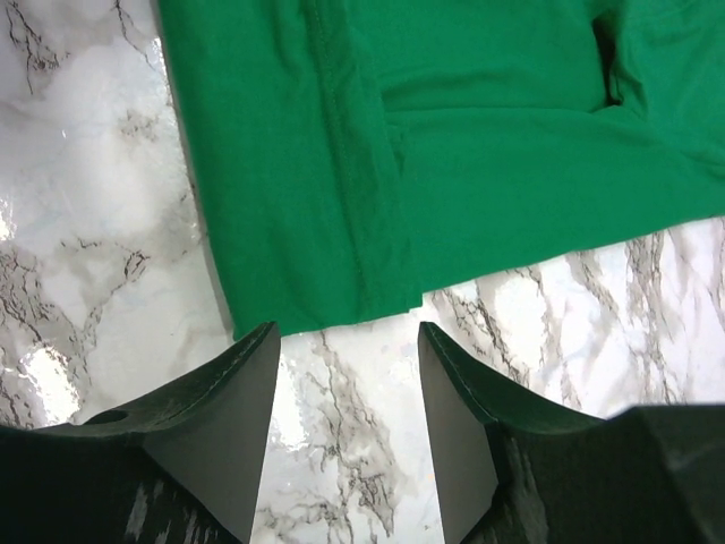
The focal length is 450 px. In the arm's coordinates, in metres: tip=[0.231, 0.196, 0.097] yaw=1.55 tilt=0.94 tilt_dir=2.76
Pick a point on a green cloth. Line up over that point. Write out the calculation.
Green cloth: pixel (393, 150)
Where the gripper would land: (292, 315)
Offset right in the image ≈ 0.058 m
Offset up in the image ≈ 0.084 m
Image right, in the arm's axes = (cos(yaw), sin(yaw)) = (cos(1.55), sin(1.55)) = (0.021, 1.000)
Image up, in the arm's axes = (-sin(yaw), cos(yaw)) = (-1.000, 0.021)
Move = offset right × image right + offset up × image up = 0.058 × (0.021, 1.000) + 0.084 × (-1.000, 0.021) = (-0.083, 0.060) m
New position = tip + move = (0.231, 0.196) + (-0.083, 0.060) = (0.148, 0.256) m
Length of the move = √((-0.083)² + 0.060²) = 0.102 m
Already lined up (within 0.02 m)? 0.102 ≥ 0.02, so no
